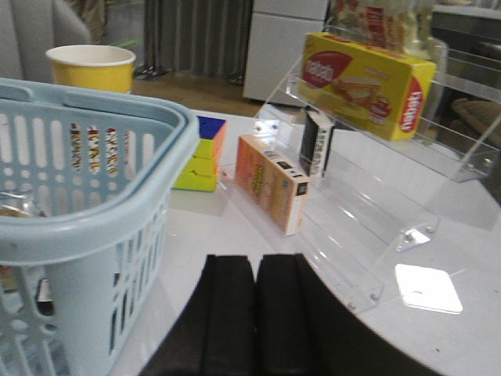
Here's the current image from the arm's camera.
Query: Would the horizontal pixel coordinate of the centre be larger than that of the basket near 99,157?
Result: Yes
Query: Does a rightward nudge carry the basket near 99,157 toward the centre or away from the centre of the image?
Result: Toward the centre
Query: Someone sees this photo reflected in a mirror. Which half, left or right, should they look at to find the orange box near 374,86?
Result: Left
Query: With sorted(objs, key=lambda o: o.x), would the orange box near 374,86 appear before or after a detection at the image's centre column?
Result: After
